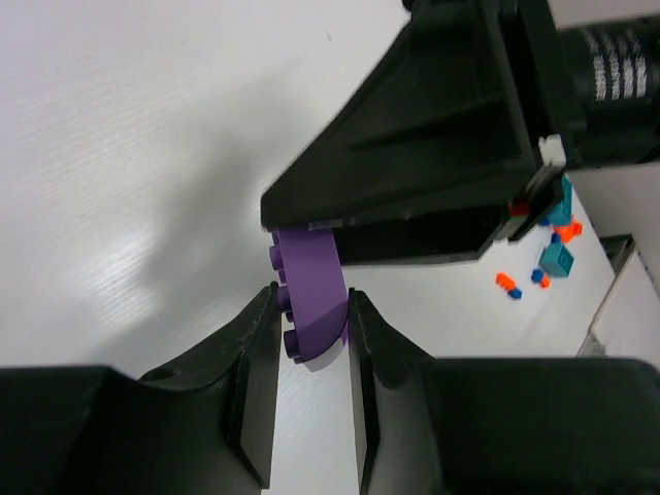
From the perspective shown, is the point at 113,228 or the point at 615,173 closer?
the point at 113,228

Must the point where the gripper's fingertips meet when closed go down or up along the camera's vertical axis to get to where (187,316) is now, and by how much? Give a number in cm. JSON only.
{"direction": "down", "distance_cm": 2.8}

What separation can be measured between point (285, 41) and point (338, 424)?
0.327 m

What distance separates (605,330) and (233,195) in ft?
1.786

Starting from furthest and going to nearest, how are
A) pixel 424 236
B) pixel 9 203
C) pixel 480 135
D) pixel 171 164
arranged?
pixel 171 164
pixel 9 203
pixel 424 236
pixel 480 135

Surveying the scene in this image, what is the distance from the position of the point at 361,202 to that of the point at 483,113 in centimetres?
4.3

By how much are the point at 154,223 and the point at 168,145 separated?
0.188ft

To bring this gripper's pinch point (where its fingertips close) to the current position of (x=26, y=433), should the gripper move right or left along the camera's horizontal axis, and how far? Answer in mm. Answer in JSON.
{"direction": "left", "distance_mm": 17}

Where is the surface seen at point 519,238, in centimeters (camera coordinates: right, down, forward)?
(7.6, -0.4, 16.5)

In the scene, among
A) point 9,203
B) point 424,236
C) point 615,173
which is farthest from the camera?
point 615,173

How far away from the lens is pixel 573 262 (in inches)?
20.03

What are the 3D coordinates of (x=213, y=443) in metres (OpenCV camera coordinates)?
(-0.019, 0.030, 0.062)

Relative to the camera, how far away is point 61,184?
9.78 inches

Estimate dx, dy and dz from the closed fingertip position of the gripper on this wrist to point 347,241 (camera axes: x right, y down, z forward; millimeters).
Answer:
(13, -21, 34)

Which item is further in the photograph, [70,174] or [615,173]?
[615,173]

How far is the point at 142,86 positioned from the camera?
0.282 metres

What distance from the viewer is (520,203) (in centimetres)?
14.5

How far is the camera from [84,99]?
0.262 meters

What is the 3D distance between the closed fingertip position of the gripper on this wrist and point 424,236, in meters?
0.062

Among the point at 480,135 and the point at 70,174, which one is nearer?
the point at 480,135

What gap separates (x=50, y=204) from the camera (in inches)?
9.59

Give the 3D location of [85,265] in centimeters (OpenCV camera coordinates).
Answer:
(-15.5, 1.1, 24.9)

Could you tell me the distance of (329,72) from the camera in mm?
372

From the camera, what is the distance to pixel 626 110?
0.450 ft

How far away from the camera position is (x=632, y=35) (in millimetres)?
137

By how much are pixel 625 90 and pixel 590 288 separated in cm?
51.7

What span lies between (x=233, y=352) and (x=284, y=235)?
0.060 m
